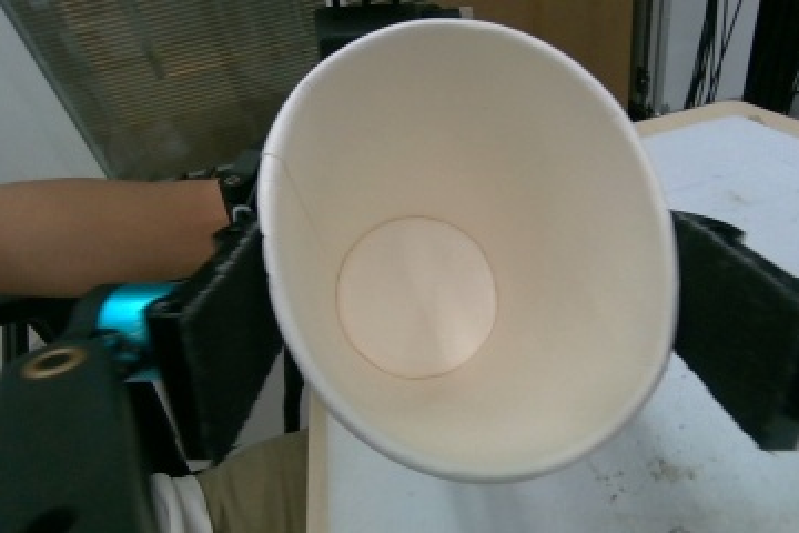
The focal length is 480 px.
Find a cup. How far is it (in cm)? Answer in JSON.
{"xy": [418, 294], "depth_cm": 16.4}
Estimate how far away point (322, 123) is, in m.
0.100
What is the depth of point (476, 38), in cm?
10.1
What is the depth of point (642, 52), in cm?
187.8
